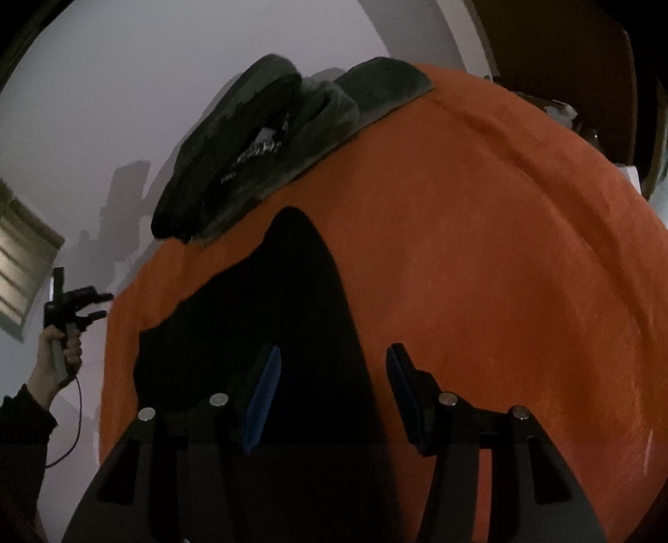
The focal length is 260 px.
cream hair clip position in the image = Cream hair clip not found
